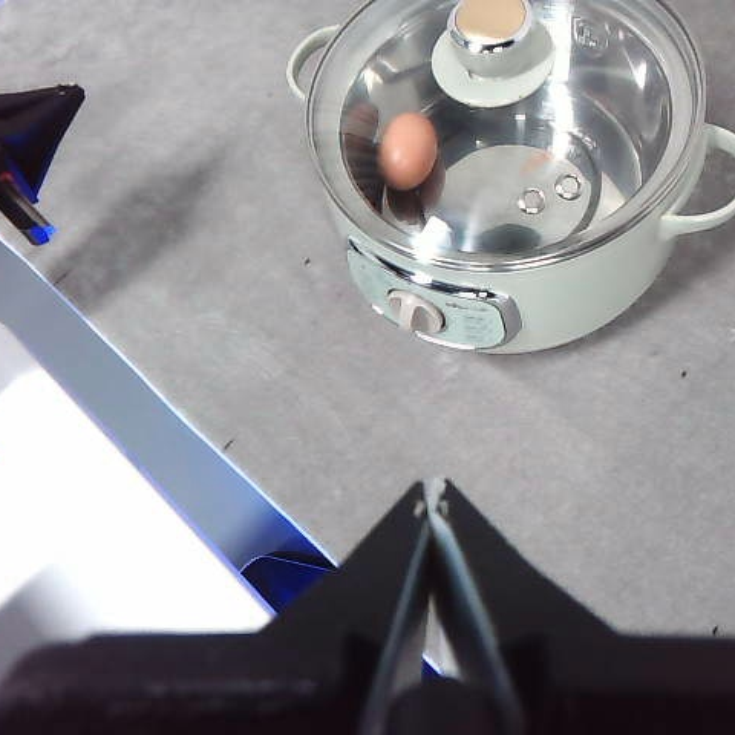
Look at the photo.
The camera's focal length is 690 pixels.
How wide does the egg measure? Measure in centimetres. 4.1 cm.
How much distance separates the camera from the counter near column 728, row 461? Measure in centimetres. 45.3 cm.
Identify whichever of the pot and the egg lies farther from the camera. The egg.
